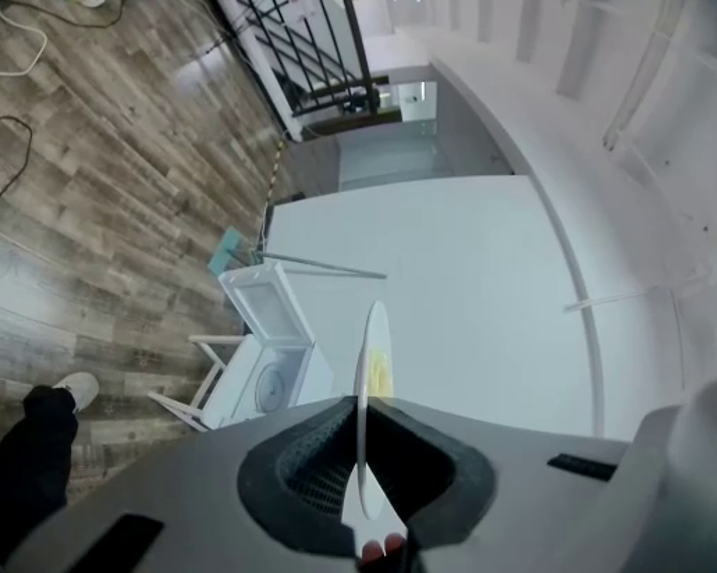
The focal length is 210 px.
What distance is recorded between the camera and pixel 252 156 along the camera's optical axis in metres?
1.459

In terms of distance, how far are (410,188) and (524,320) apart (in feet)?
3.663

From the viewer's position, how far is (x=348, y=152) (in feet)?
14.642

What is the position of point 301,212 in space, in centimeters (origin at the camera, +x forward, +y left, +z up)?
(152.6, 43.2, 56.9)

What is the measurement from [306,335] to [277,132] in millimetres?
2175

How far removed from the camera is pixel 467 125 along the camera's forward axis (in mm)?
3188

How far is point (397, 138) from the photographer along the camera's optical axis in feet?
14.283

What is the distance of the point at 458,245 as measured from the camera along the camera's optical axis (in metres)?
1.183

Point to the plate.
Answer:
(372, 344)

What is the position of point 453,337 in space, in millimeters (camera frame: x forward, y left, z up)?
(1015, -490, -261)

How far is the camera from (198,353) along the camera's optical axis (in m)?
0.908

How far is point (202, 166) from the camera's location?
993mm

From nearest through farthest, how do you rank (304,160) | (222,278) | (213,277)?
1. (222,278)
2. (213,277)
3. (304,160)

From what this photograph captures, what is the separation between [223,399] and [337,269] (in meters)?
0.848

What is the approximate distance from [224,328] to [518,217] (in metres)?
1.985

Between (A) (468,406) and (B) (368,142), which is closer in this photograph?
(A) (468,406)

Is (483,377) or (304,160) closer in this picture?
(483,377)

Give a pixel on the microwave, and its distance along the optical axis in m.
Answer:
(266, 366), 0.790 m

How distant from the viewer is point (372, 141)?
443.3 cm
